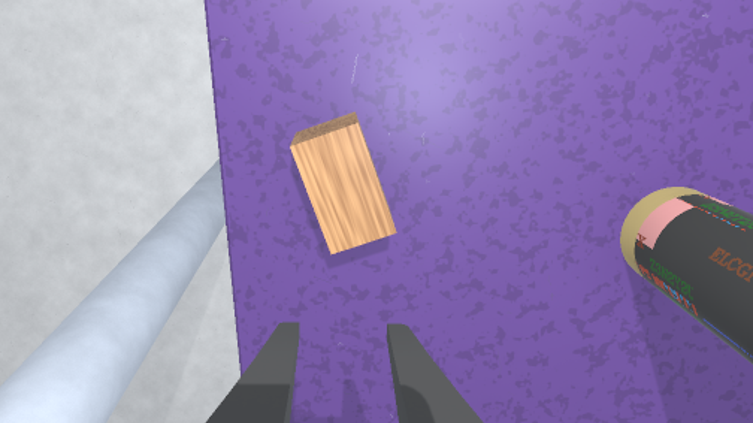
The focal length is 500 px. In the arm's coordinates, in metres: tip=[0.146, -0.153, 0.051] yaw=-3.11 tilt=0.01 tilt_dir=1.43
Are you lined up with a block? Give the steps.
Block: at (342, 183)
Spot straight below the gripper: (340, 174)
Error right in the picture ≈ 0.001 m
Error up in the picture ≈ -0.005 m
Picture right, in the arm's axes = (cos(yaw), sin(yaw)) = (cos(-3.11), sin(-3.11)) = (-1.000, -0.032)
Picture up, in the arm's axes = (-sin(yaw), cos(yaw)) = (0.032, -1.000)
Move = error right * picture right + error up * picture up = 0.001 * (-1.000, -0.032) + (-0.005) * (0.032, -1.000) = (-0.001, 0.005) m
Target = tip + move = (0.146, -0.153) + (-0.001, 0.005) = (0.145, -0.148) m
Length of the move = sqrt((-0.001)^2 + 0.005^2) = 0.005 m
Lined up (within 0.02 m)? 0.005 < 0.02, so yes
